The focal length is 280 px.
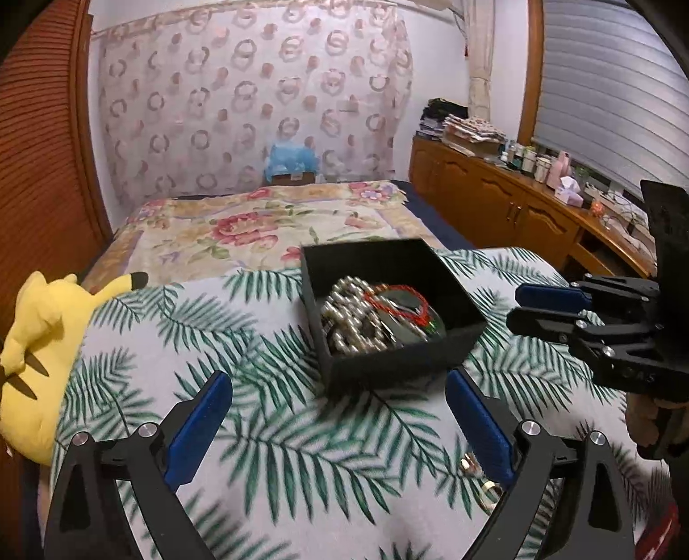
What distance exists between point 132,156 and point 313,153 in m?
1.39

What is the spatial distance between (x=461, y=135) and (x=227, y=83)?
1.60m

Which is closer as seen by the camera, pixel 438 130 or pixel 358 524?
pixel 358 524

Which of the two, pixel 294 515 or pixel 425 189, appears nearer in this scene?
pixel 294 515

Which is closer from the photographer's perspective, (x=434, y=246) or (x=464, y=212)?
(x=434, y=246)

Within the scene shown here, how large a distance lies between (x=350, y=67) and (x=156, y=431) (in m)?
2.18

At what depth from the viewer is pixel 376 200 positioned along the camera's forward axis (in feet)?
4.26

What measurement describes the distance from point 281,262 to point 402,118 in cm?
176.9

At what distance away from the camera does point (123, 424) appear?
0.482 feet

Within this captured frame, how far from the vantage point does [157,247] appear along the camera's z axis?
2.788 ft

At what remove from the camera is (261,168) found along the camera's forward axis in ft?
6.07

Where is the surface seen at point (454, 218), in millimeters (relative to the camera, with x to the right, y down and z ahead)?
(760, -432, 1768)

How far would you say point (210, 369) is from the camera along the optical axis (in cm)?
20.5

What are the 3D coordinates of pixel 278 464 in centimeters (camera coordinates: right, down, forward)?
(-4.5, 12.4, 15.2)

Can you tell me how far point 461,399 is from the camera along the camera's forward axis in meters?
0.09

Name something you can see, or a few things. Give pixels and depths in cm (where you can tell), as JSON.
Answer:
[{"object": "open black box", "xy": [385, 367], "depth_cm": 18.3}, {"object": "palm-leaf cloth", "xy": [251, 331], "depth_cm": 24.3}, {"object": "wooden cabinet", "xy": [496, 206], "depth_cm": 136.8}, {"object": "silver bead necklace", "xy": [349, 313]}, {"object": "red cord bracelet", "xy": [398, 302]}, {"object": "floral bedspread", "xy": [260, 228], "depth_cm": 101.0}]

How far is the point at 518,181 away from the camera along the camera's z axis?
1191 mm

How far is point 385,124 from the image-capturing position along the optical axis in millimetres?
1870
